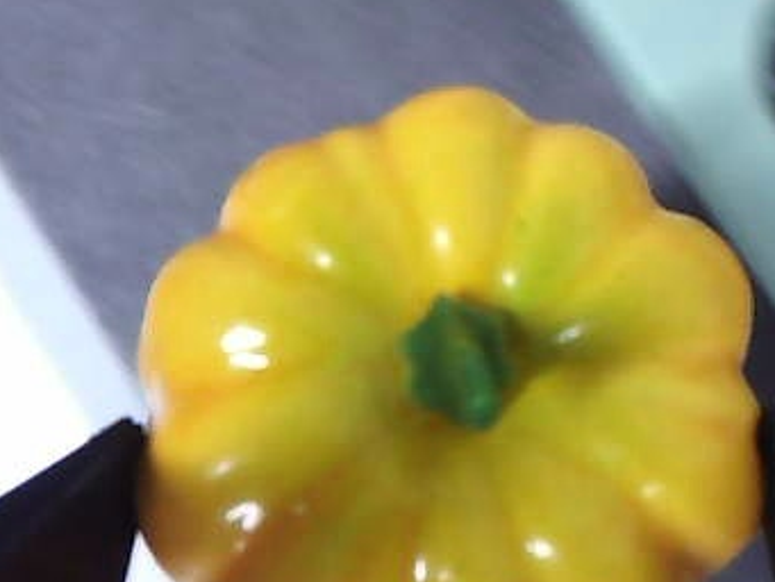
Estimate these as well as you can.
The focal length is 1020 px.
I'd like to know the vertical offset, gripper frame, from my fingers' line to the pumpkin. Reply in plain English. -> Jog 1.7 centimetres up.
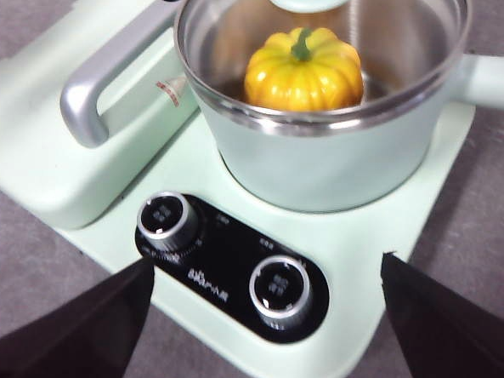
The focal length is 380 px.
I'd like to know the vertical offset, gripper frame, from my fingers' line to the pumpkin. Reply in plain English. -> Jog 4.7 centimetres up.
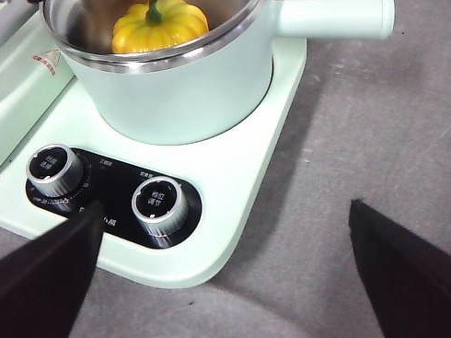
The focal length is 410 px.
I'd like to know the vertical offset, gripper frame, from my fingers' line to the pumpkin. Reply in plain English. -> Jog 2.3 centimetres up.
